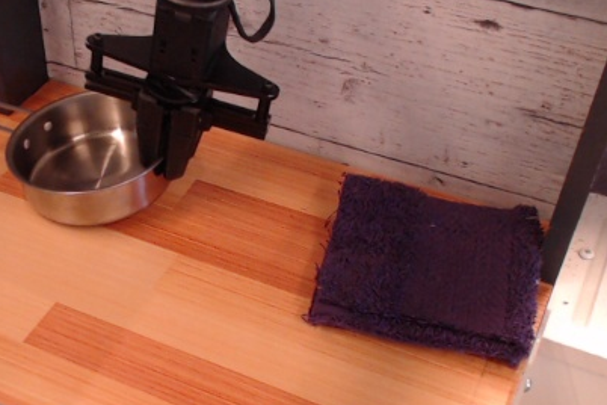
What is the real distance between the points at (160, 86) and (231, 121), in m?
0.043
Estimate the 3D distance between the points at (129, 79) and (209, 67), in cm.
5.0
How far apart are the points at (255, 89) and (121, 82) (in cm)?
7.4
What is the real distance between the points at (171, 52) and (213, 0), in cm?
3.8
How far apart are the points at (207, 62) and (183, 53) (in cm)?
1.3
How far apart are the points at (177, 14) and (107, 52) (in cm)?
5.0
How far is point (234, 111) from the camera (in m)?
0.479
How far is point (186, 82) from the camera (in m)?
0.464
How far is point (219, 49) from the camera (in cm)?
47.5
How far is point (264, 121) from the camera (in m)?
0.475
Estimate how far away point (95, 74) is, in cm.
49.0
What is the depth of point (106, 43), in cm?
47.9
